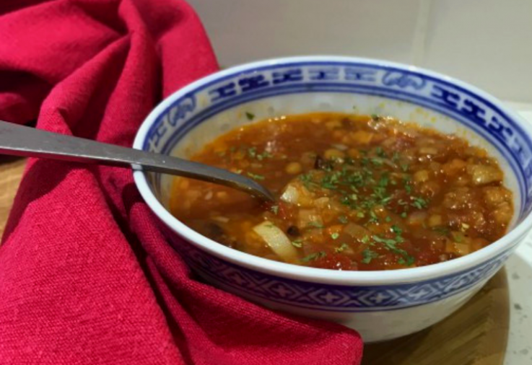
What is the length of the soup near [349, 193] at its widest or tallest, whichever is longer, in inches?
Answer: About 4.7 inches.
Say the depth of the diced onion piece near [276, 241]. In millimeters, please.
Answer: 304 millimeters or so.
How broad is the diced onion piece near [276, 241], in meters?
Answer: About 0.007 meters, judging by the image.
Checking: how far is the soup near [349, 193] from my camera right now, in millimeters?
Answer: Roughly 330 millimeters from the viewpoint.
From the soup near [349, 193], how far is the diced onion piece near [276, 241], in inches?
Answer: That's roughly 1.6 inches.
